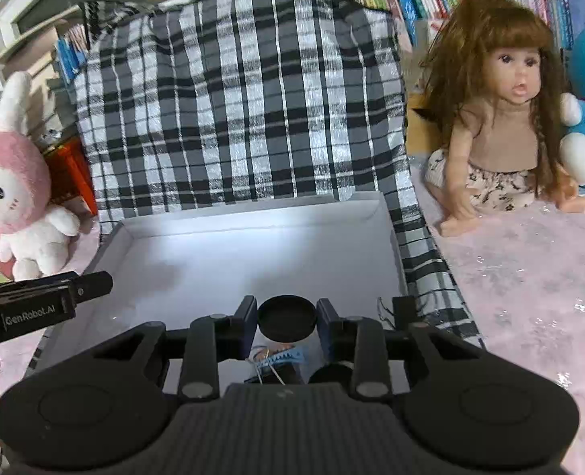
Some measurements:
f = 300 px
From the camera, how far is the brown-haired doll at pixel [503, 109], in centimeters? ~22 centimeters
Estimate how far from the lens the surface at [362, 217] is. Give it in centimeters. ~28 centimeters
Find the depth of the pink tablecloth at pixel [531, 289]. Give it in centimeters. ~19 centimeters
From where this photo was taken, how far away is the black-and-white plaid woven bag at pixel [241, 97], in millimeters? ~288 millimeters
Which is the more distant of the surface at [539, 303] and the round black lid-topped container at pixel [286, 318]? the surface at [539, 303]
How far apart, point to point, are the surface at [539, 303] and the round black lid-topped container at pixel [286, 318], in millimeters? ~211 millimeters
